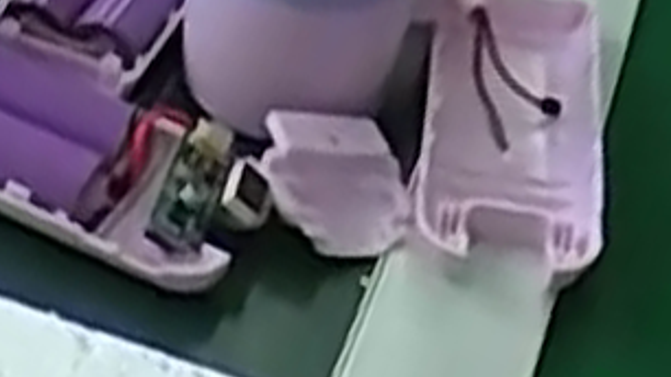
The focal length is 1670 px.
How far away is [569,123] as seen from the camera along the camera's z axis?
421mm

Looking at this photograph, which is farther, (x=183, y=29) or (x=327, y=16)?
(x=183, y=29)

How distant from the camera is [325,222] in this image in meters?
0.386

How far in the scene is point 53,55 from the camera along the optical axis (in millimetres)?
404

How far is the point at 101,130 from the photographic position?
0.381 meters

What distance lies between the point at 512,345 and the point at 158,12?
0.124 meters

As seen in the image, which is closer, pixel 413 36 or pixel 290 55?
pixel 290 55

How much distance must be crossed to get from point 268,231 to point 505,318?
5.8 centimetres

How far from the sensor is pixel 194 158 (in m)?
0.380

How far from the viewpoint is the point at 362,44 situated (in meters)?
0.389

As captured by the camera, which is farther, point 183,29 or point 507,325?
point 183,29

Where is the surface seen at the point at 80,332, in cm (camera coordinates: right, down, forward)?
(-5.4, 3.0, 34.8)

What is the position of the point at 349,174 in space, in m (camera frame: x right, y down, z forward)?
(0.003, -0.003, 0.394)

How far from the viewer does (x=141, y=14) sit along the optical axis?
1.404 feet

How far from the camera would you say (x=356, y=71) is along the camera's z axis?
395 millimetres

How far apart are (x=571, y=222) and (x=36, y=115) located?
12.7 centimetres

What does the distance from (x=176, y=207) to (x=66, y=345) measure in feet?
0.138

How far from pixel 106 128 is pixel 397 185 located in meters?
0.070

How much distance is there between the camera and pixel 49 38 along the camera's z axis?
0.408m

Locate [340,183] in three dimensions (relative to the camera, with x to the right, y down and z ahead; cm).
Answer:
(0.1, -0.1, 39.0)

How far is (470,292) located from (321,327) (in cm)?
3.6
